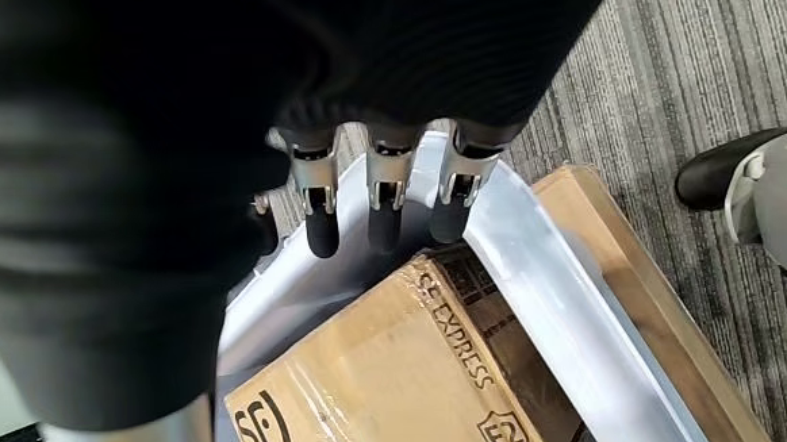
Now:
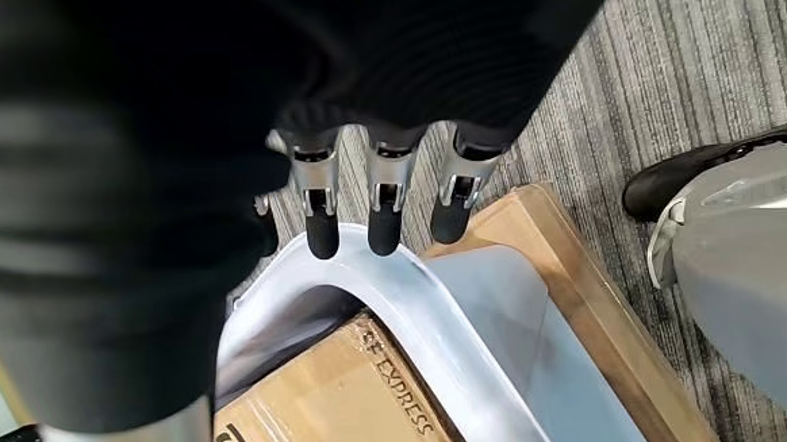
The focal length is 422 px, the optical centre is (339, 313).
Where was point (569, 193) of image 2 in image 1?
[617, 181]
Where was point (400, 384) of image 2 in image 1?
[459, 331]
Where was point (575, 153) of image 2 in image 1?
[624, 139]
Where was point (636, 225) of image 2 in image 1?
[689, 213]
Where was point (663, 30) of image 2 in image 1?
[719, 12]
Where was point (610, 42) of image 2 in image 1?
[663, 26]
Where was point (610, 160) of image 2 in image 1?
[662, 146]
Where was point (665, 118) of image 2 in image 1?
[722, 102]
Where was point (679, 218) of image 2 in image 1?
[756, 173]
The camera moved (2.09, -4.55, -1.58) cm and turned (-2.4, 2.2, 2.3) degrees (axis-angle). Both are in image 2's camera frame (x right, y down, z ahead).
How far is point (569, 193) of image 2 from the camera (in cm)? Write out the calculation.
In image 1: (617, 181)
Lens distortion: small
Without the rotation = (617, 181) rotated by (2.4, -2.2, -2.3) degrees = (592, 154)
Shift in y = 154 - 193 = -39 px
Pixels from centre = 154 - 313 = -159 px
Depth = (focal length · move down - pixels from centre · move ahead) / shift = (422 · (-4.55) - (-159) · (-1.58)) / (-39) = (-1920.1 - 251.22) / (-39) = -2171.32 / (-39) = 55.7 cm
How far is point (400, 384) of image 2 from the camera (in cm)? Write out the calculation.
In image 1: (459, 331)
Lens distortion: small
Without the rotation = (459, 331) rotated by (2.4, -2.2, -2.3) degrees = (442, 309)
Shift in y = 309 - 384 = -75 px
Pixels from centre = 309 - 313 = -4 px
Depth = (focal length · move down - pixels from centre · move ahead) / shift = (422 · (-4.55) - (-4) · (-1.58)) / (-75) = (-1920.1 - 6.32) / (-75) = -1926.42 / (-75) = 25.7 cm
